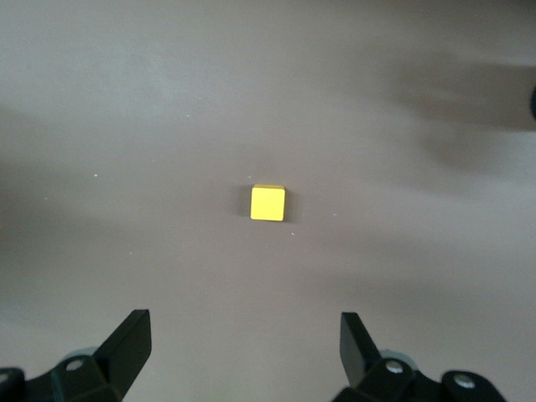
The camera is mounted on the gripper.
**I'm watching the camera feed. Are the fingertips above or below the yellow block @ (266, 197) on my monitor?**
below

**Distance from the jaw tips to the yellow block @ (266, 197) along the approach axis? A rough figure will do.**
0.34 m

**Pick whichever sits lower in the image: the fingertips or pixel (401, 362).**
pixel (401, 362)

